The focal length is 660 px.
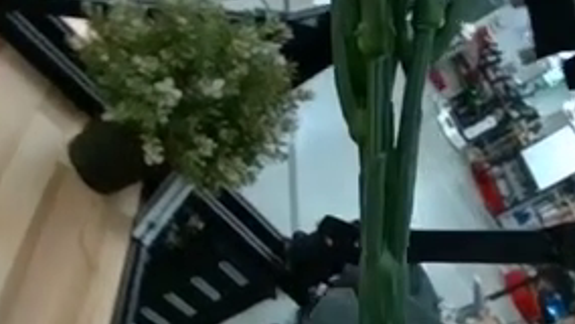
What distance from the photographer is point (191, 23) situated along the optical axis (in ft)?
1.749

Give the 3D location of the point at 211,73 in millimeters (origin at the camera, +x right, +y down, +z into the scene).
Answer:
(-59, -68, 526)

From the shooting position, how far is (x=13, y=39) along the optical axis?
0.626 m

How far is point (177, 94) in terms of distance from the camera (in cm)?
51.5

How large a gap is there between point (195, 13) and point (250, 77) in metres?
0.067

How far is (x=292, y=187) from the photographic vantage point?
132.54 inches

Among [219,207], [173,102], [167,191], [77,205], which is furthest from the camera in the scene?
[219,207]

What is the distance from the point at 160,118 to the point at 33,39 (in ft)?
0.631

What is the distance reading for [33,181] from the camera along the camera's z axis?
0.555 meters

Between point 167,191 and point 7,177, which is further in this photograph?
point 167,191

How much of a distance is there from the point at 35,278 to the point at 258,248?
33.2 cm

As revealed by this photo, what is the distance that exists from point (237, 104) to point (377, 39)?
44.8 cm

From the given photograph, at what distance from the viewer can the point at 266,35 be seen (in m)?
0.571

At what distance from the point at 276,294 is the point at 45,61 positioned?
38.3cm

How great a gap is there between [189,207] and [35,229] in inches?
9.30

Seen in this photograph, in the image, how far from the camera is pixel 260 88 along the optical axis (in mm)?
550

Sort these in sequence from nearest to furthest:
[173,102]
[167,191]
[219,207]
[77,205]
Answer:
[173,102]
[77,205]
[167,191]
[219,207]

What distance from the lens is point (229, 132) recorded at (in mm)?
542

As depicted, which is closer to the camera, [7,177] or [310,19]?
[7,177]

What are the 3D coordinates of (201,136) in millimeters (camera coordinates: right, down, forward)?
(-68, -19, 532)

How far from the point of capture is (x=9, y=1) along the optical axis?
1.985 ft

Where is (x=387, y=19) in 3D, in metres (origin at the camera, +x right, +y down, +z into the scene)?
(0.015, -0.021, 0.096)

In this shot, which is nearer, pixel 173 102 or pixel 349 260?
pixel 173 102
